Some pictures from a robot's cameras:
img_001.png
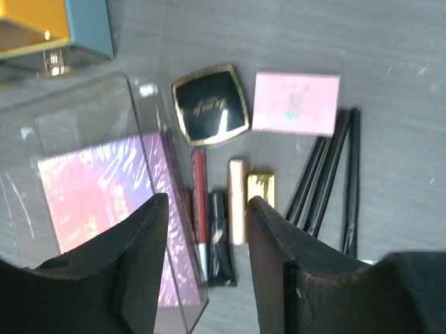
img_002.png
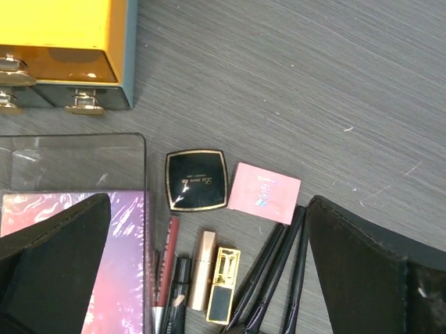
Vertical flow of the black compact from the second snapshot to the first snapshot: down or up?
up
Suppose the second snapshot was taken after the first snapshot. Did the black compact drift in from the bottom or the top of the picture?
the top
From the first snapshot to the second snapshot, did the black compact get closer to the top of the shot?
no
